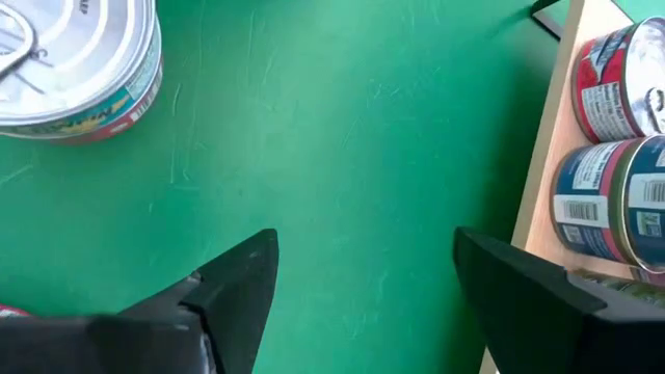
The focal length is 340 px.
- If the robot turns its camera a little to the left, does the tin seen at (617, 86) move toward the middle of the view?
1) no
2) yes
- 1) no
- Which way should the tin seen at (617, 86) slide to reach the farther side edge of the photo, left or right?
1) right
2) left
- 2) left
